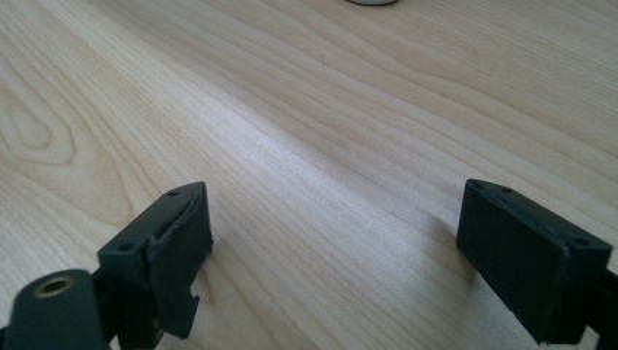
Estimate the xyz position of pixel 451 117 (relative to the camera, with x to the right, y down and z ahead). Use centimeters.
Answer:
(5.8, -2.3, 12.8)

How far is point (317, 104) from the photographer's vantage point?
0.13 meters

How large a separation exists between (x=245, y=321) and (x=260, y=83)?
94 millimetres

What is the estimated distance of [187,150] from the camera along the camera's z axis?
122mm

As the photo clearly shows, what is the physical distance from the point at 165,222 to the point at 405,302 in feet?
0.24

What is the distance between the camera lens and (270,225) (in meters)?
0.11

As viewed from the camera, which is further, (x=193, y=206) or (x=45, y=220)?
(x=45, y=220)

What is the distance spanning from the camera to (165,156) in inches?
4.74

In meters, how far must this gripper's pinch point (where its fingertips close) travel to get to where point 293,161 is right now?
0.02

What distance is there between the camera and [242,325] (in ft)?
0.31

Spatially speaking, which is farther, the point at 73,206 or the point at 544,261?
the point at 73,206

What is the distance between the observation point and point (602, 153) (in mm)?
120

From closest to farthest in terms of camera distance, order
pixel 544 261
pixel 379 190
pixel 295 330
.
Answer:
pixel 544 261
pixel 295 330
pixel 379 190

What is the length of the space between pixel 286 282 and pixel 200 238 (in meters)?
0.03

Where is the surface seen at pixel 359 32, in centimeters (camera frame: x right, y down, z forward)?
(2.5, -6.9, 15.3)

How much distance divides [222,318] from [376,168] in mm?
72

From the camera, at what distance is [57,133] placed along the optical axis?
125 mm

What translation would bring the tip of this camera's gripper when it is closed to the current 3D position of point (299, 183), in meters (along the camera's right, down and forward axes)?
(-0.012, -0.004, 0.003)

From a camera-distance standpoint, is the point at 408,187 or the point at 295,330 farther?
the point at 408,187

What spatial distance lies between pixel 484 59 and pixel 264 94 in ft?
0.33

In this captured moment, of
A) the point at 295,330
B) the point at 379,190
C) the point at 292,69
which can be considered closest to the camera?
the point at 295,330

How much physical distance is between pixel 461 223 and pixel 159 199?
0.08m

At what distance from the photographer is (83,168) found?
0.387 feet

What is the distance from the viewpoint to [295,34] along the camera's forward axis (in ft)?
0.50

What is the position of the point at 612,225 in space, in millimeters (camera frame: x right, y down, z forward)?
(103, 17, 107)

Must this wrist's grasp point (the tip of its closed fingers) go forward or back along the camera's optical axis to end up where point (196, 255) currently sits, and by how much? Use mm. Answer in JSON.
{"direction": "back", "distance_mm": 34}

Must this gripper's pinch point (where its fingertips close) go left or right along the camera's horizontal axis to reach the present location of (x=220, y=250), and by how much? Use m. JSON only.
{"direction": "left", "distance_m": 0.038}
